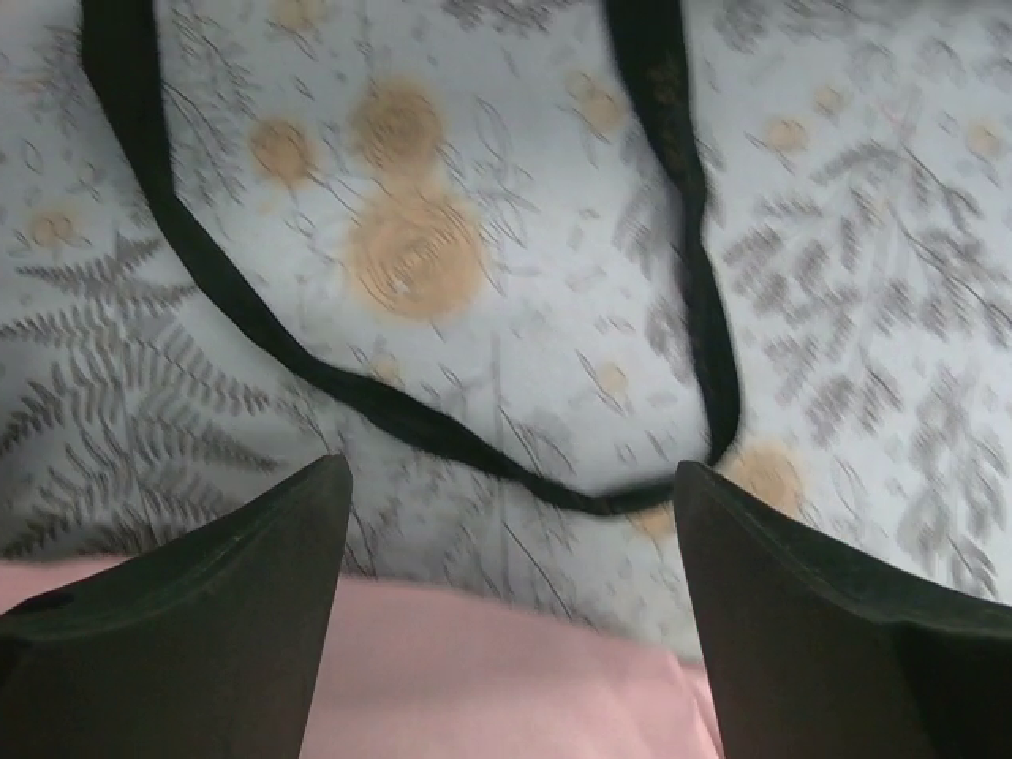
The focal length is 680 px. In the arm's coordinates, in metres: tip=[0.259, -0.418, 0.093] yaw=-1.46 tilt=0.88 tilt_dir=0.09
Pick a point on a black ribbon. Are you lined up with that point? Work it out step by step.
Black ribbon: at (356, 388)
Going straight down, the gripper lands at: (512, 442)
Gap right in the image ≈ -0.052 m
Gap up in the image ≈ 0.018 m
Image right, in the arm's axes = (cos(yaw), sin(yaw)) = (cos(-1.46), sin(-1.46)) = (0.111, -0.994)
Image up, in the arm's axes = (-sin(yaw), cos(yaw)) = (0.994, 0.111)
Move = gap right × image right + gap up × image up = -0.052 × (0.111, -0.994) + 0.018 × (0.994, 0.111) = (0.012, 0.054) m
Target = tip + move = (0.259, -0.418) + (0.012, 0.054) = (0.271, -0.364) m
Length of the move = √(0.012² + 0.054²) = 0.055 m
Lined up (within 0.02 m)? 0.055 ≥ 0.02, so no
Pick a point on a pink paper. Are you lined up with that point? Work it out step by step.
Pink paper: at (464, 679)
Going straight down, the gripper lands at: (512, 442)
Gap right in the image ≈ -0.015 m
Gap up in the image ≈ -0.073 m
Image right, in the arm's axes = (cos(yaw), sin(yaw)) = (cos(-1.46), sin(-1.46)) = (0.111, -0.994)
Image up, in the arm's axes = (-sin(yaw), cos(yaw)) = (0.994, 0.111)
Move = gap right × image right + gap up × image up = -0.015 × (0.111, -0.994) + (-0.073) × (0.994, 0.111) = (-0.074, 0.007) m
Target = tip + move = (0.259, -0.418) + (-0.074, 0.007) = (0.185, -0.411) m
Length of the move = √((-0.074)² + 0.007²) = 0.074 m
Lined up (within 0.02 m)? 0.074 ≥ 0.02, so no
